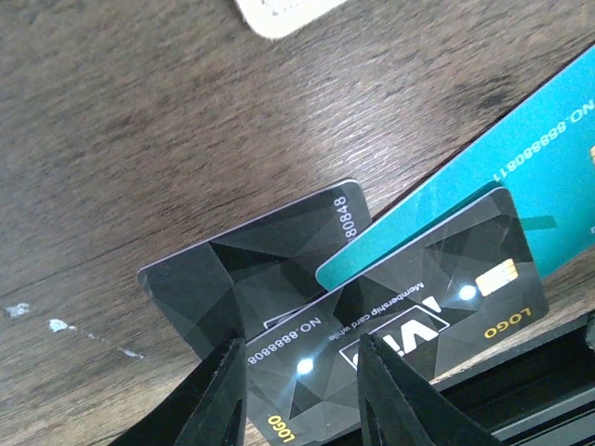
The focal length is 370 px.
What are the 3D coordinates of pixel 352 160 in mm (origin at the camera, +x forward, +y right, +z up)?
(78, 11, 14)

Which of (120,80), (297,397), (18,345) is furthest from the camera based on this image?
(297,397)

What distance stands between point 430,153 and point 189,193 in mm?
53

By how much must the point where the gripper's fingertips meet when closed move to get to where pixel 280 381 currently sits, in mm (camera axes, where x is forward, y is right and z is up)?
(11, -7, -10)

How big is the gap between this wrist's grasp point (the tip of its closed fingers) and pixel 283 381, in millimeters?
16

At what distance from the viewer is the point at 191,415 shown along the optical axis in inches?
2.24

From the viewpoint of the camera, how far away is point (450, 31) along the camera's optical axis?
0.069 m

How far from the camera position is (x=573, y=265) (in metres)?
0.108

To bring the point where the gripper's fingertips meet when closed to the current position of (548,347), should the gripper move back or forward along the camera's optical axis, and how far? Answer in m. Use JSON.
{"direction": "forward", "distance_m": 0.061}

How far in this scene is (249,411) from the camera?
0.109m

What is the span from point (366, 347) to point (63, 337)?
0.235 feet

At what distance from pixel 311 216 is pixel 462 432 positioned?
0.048m

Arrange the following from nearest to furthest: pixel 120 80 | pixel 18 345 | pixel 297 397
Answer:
pixel 120 80, pixel 18 345, pixel 297 397

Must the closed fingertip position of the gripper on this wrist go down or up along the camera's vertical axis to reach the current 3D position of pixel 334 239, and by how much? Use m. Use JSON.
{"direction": "up", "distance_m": 0.032}

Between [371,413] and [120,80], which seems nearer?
[120,80]

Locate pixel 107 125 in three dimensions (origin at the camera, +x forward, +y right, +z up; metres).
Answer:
(0.065, -0.035, 0.018)

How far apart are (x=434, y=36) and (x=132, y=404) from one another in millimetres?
115

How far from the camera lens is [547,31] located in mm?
72

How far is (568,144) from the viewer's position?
86mm

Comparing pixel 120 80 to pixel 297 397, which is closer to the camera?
pixel 120 80

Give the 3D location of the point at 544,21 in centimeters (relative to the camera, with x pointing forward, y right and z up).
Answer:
(7.1, 4.8, 4.1)

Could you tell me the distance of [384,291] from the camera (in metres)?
0.096

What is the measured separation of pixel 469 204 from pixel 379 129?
3.2cm

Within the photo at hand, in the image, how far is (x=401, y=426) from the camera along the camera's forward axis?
0.062 m

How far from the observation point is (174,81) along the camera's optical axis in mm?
64

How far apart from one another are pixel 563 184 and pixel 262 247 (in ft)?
0.254

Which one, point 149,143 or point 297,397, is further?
point 297,397
